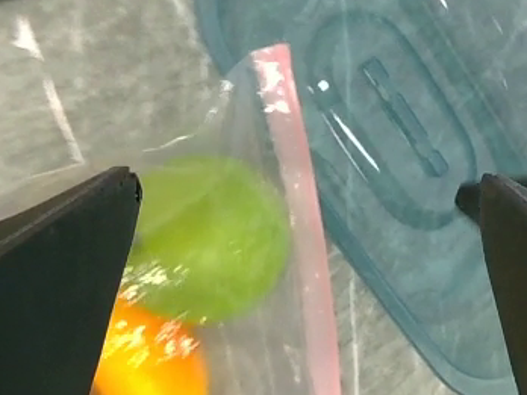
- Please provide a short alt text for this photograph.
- A clear plastic bag holding a green item and an orange item lies beside a translucent blue plastic object.
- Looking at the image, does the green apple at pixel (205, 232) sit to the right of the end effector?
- no
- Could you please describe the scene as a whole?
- A clear bag with a pink strip along its edge contains a rounded green item and an orange item. Beside it, on a greyish surface, is a translucent blue plastic piece with rounded, moulded outlines. Dark gripper fingers are visible at the left and right edges of the view.
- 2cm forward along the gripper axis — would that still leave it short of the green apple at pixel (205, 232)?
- yes
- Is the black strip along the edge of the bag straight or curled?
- The strip is pink, not black; it is nearly straight.
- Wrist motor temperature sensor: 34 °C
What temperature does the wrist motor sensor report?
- 34 °C
